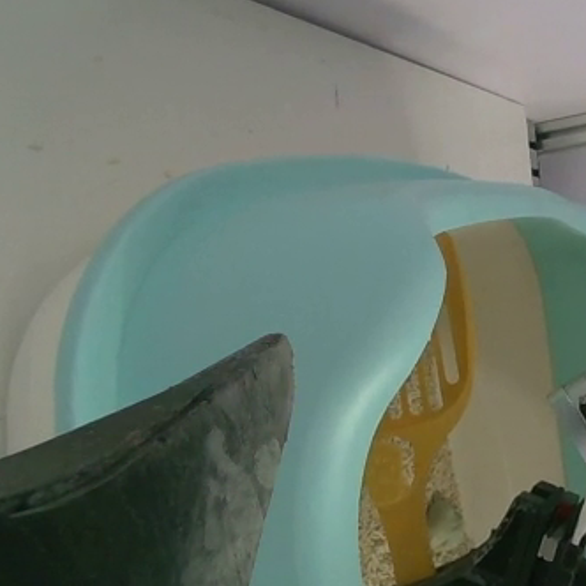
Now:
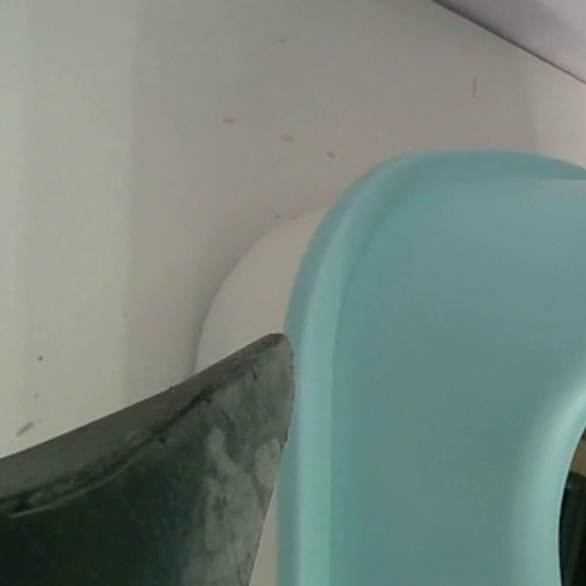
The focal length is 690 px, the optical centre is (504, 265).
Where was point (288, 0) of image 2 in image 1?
[101, 19]
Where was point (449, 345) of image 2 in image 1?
hidden
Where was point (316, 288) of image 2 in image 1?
[90, 314]
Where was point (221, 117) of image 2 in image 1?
[26, 144]
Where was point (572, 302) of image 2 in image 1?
[350, 305]
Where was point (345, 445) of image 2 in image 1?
hidden
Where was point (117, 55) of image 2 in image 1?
out of view
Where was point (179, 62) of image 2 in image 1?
out of view
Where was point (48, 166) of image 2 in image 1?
out of view
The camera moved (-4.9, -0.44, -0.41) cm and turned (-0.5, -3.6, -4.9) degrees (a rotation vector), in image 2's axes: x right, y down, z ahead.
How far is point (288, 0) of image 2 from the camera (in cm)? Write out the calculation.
Same point in image 1: (101, 19)
Lens distortion: too large to triangulate
Depth by eye ≈ 31.1 cm
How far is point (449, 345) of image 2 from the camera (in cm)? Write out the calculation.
Same point in image 1: hidden, so can't triangulate
Depth by eye ≈ 19.6 cm
